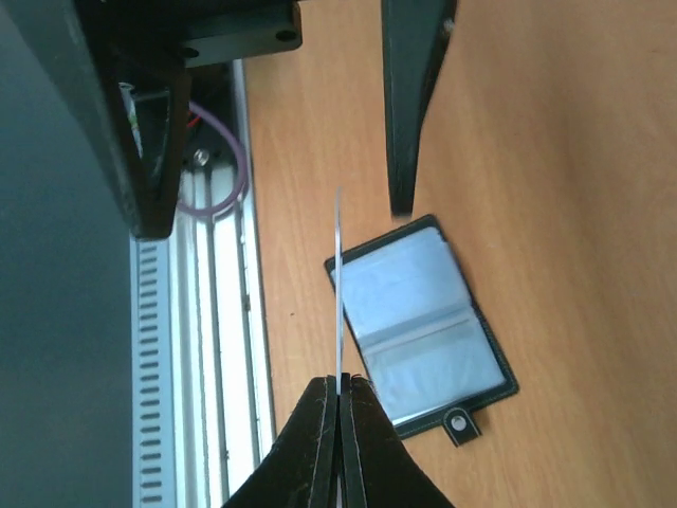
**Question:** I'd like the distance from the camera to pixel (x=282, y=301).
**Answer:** Roughly 36.8 cm.

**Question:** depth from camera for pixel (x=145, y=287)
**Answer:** Roughly 39.5 cm.

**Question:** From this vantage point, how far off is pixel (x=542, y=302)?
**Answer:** Roughly 32.4 cm.

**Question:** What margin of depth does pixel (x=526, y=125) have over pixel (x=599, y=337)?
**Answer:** Roughly 5.1 cm.

